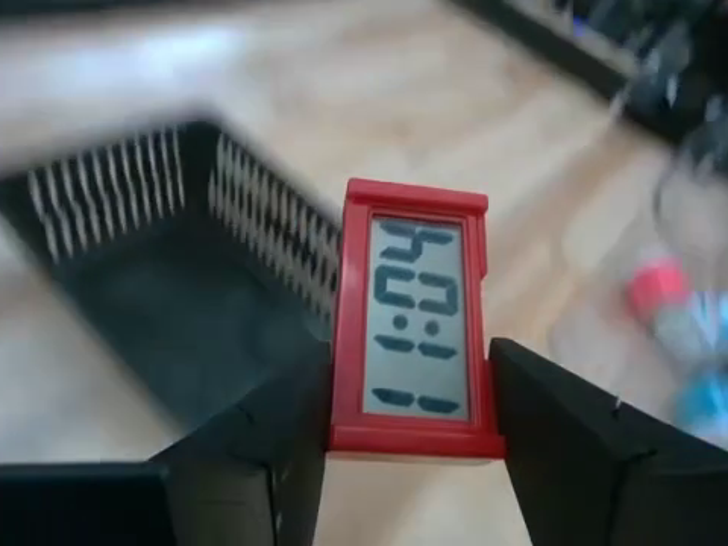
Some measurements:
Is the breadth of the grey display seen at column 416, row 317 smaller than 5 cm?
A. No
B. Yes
B
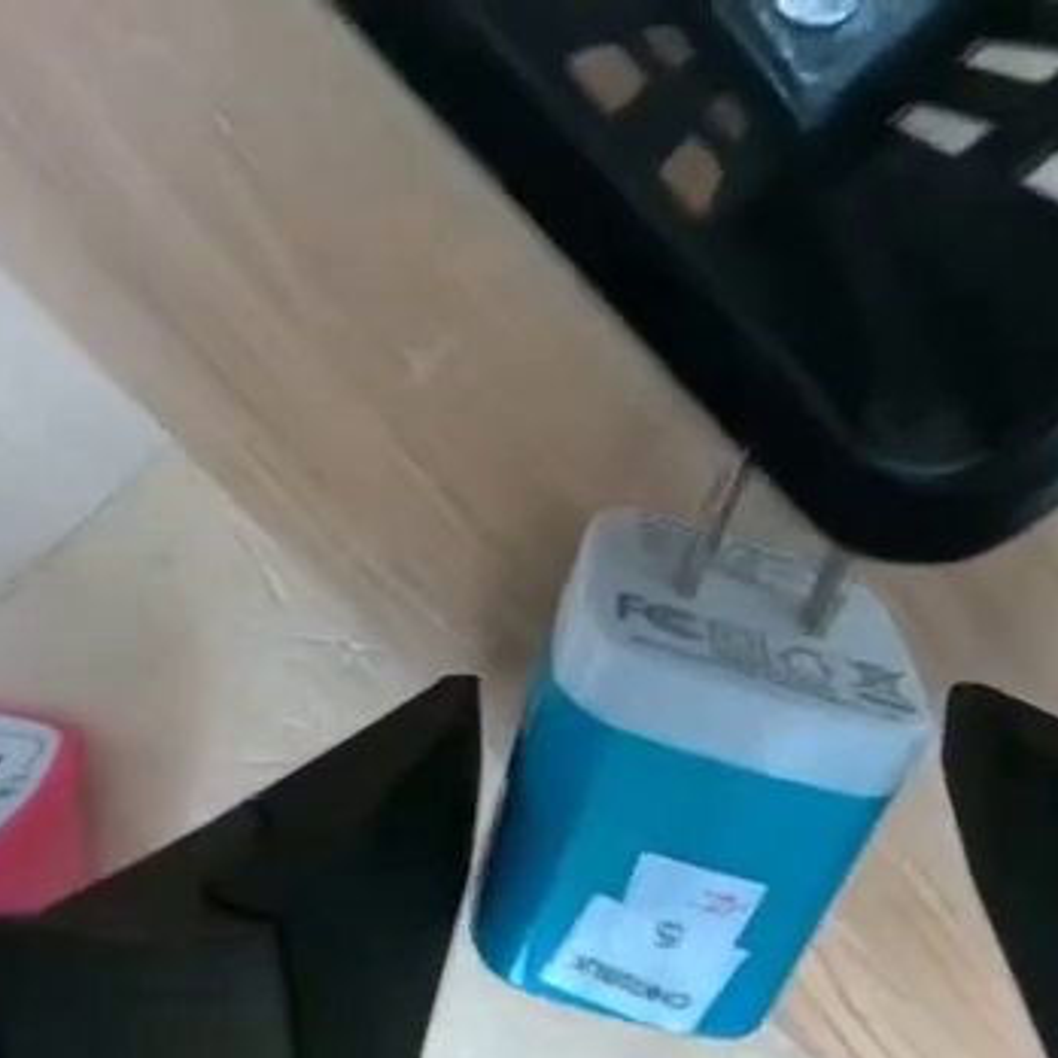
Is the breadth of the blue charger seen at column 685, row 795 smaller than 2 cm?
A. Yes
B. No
B
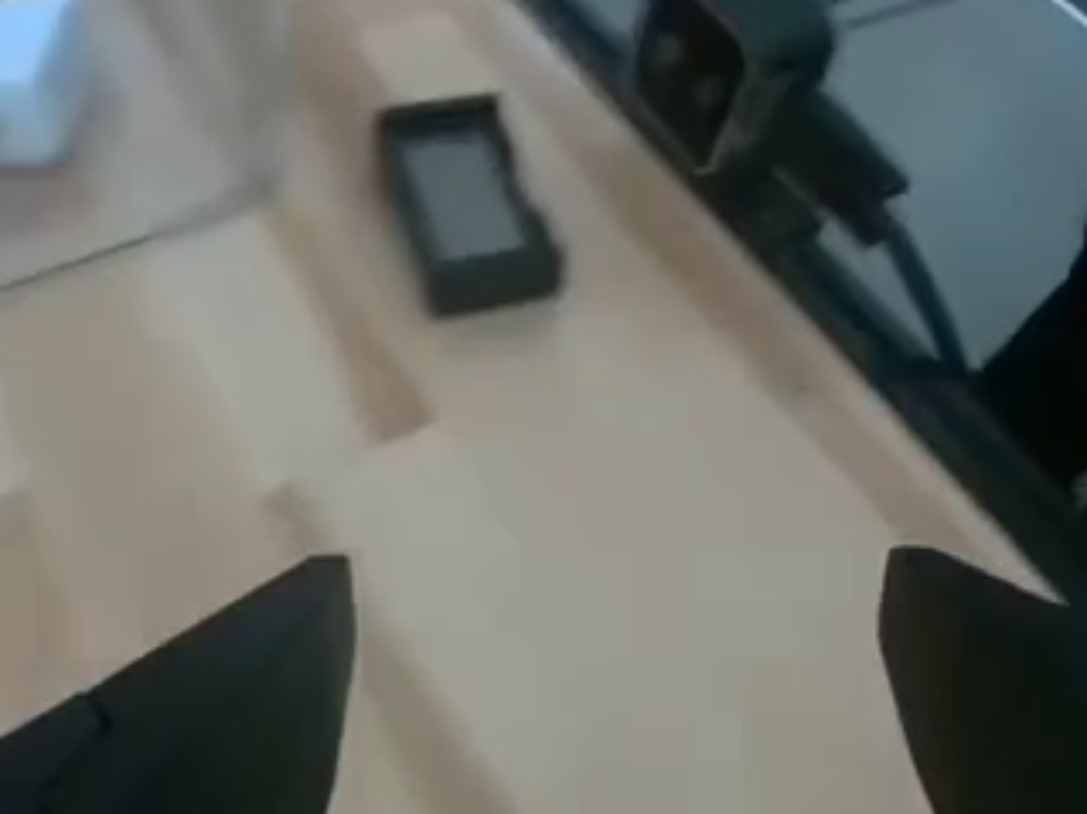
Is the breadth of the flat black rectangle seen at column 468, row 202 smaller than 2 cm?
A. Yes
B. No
B
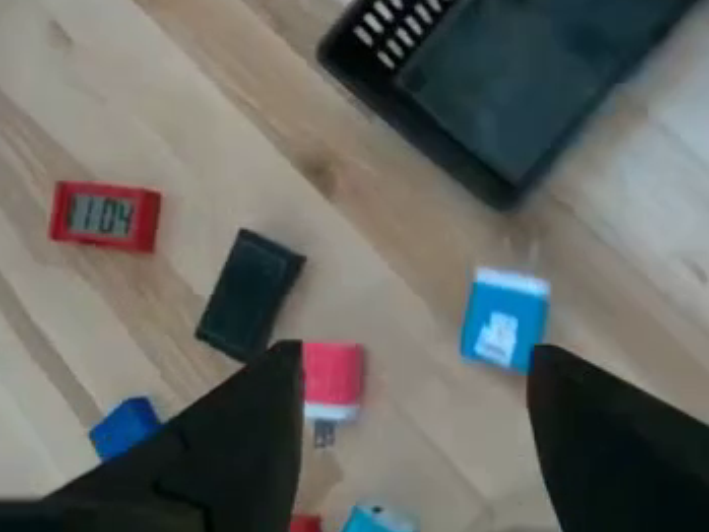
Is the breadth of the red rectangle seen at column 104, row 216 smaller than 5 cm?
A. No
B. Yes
B
